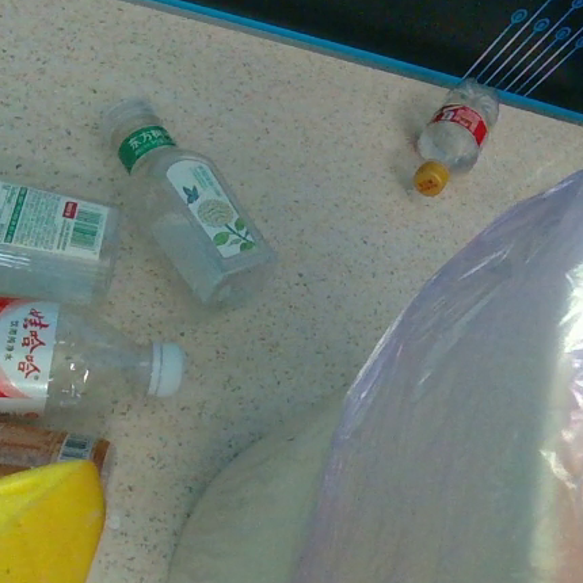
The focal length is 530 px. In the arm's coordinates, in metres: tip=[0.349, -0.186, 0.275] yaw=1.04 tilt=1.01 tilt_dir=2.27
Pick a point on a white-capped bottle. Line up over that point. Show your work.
White-capped bottle: at (182, 201)
Where the gripper would land: (327, 492)
Offset right in the image ≈ -0.001 m
Offset up in the image ≈ 0.194 m
Image right, in the arm's axes = (cos(yaw), sin(yaw)) = (cos(1.04), sin(1.04)) = (0.506, 0.862)
Image up, in the arm's axes = (-sin(yaw), cos(yaw)) = (-0.862, 0.506)
Move = offset right · image right + offset up · image up = -0.001 · (0.506, 0.862) + 0.194 · (-0.862, 0.506) = (-0.168, 0.097) m
Target = tip + move = (0.349, -0.186) + (-0.168, 0.097) = (0.181, -0.089) m
Distance to move = √((-0.168)² + 0.097²) = 0.194 m
Lined up before moving (within 0.02 m)? 0.194 ≥ 0.02, so no
